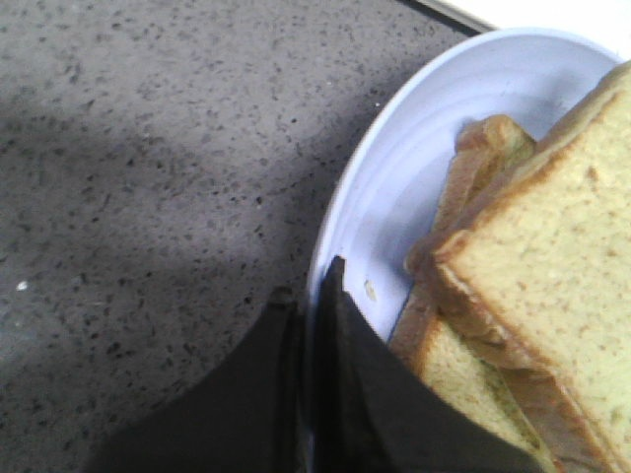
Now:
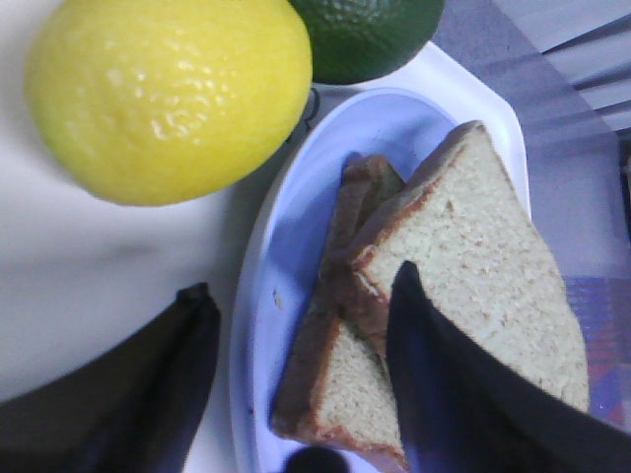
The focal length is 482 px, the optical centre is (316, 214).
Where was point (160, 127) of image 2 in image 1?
out of view
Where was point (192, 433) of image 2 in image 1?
on the gripper
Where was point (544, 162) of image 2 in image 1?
out of view
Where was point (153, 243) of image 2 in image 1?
out of view
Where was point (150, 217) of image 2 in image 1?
out of view
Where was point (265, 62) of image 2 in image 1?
out of view
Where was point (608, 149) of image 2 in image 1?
out of view
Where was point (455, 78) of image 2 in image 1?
out of view
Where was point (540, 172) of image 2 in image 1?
out of view
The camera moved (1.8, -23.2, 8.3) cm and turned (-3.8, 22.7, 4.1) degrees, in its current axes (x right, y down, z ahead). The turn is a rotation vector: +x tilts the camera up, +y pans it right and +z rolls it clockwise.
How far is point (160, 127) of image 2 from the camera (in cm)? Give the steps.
Match in image 1: out of view, so can't triangulate
Depth: about 11.5 cm
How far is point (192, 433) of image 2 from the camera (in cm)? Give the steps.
Match in image 1: it moves with the camera, so can't triangulate
Depth: about 10.8 cm
